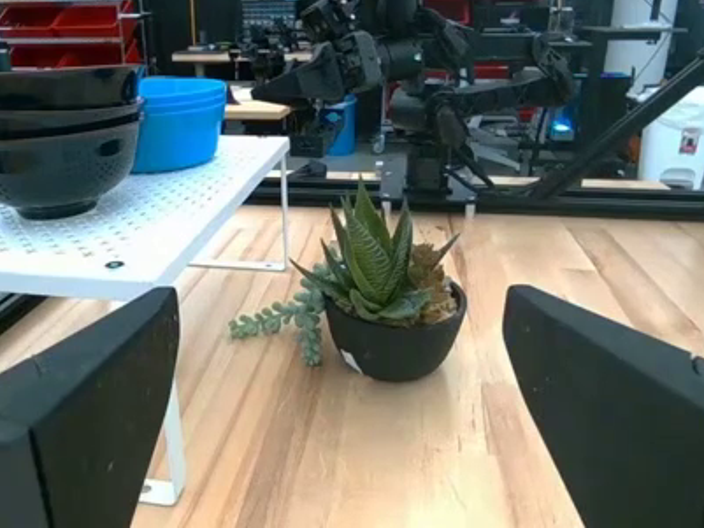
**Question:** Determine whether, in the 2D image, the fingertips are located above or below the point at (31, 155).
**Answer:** The fingertips appear below the point at (31, 155) in the 2D image.

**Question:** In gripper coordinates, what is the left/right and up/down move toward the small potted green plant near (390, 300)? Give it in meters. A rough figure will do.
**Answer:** Aligning the claw with the small potted green plant near (390, 300) in the end effector's frame takes 0.05 m right and 0.13 m down.

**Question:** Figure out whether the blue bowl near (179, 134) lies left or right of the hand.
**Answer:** Confirmed: left.

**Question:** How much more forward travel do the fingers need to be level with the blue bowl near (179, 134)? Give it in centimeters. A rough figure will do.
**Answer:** About 34 cm along the axis.

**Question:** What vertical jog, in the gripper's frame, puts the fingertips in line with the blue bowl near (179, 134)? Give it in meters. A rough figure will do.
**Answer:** For the arm to point straight at the blue bowl near (179, 134), its up/down shift in the tool frame is 0.03 m down.

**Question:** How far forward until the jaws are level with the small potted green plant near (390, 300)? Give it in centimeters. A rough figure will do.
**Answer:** The small potted green plant near (390, 300) is 24 cm ahead.

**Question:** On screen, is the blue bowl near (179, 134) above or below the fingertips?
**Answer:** In the shot, the blue bowl near (179, 134) is above the fingertips.

